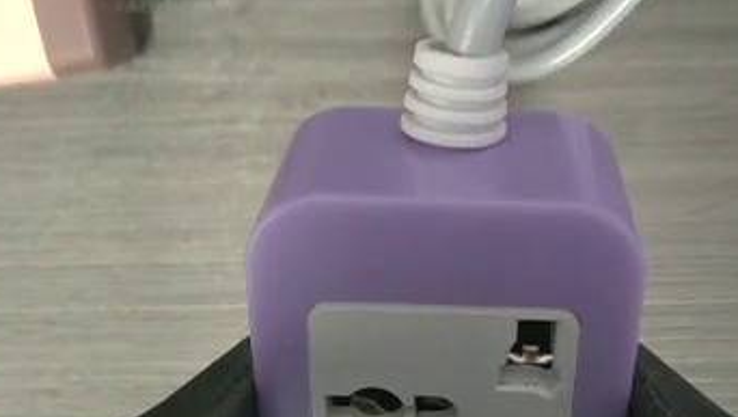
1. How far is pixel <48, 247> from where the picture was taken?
approx. 10.6 in
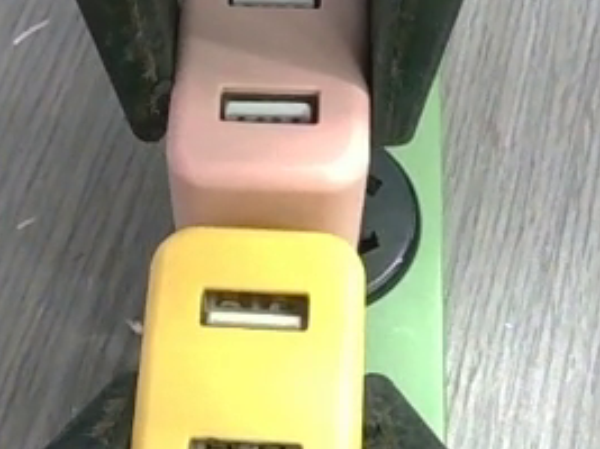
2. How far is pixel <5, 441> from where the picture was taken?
approx. 7.1 in
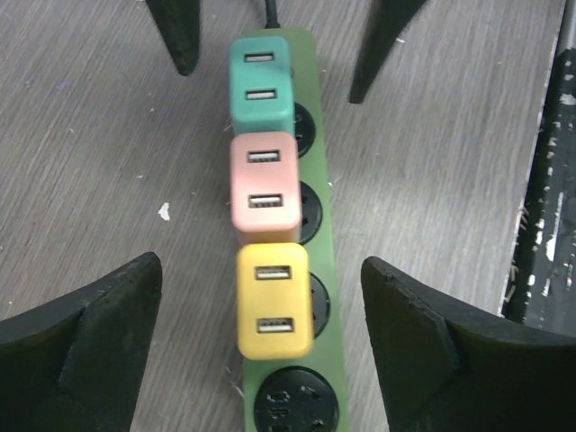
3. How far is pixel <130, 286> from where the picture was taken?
approx. 4.5 in
